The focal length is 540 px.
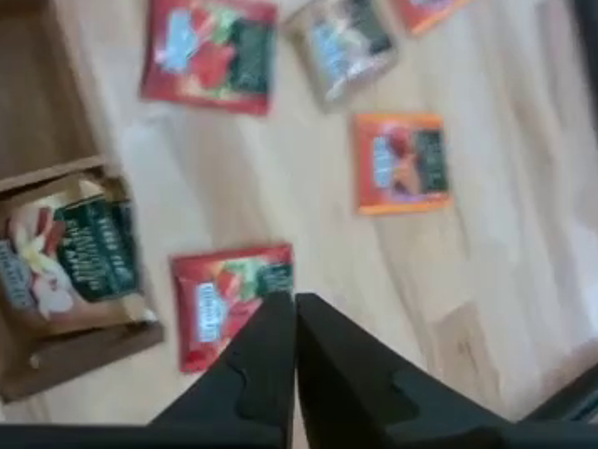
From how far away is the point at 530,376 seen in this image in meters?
0.441

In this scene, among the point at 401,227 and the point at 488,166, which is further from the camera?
the point at 488,166

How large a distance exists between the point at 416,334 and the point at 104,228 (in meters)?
0.241

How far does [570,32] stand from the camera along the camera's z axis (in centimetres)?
46.1

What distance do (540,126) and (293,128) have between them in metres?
0.222

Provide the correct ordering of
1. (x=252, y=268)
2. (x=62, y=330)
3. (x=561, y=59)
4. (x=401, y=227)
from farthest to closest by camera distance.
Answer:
(x=561, y=59) → (x=401, y=227) → (x=252, y=268) → (x=62, y=330)

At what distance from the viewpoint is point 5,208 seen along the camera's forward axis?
8.63 inches

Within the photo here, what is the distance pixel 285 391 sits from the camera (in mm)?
67

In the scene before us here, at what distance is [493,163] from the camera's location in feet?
1.371

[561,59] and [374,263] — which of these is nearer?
[374,263]

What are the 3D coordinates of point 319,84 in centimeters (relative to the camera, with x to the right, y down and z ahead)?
(1.1, -8.6, 33.7)

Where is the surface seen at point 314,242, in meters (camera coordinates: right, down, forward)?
(0.008, 0.011, 0.339)

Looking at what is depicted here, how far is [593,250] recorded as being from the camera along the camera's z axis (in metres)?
0.479

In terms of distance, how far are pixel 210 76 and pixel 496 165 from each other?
0.761 feet

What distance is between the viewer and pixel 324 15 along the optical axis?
0.333 metres

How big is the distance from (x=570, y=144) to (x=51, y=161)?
0.398 metres

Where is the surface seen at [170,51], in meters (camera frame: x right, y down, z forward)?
(-0.070, -0.093, 0.286)

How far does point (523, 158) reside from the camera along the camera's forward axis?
0.435 metres

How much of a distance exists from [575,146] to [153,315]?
1.265 feet

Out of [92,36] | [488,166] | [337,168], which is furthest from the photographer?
[488,166]

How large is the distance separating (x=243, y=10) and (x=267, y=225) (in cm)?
12.5

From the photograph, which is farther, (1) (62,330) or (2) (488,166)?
(2) (488,166)

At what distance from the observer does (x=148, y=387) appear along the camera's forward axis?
0.286m
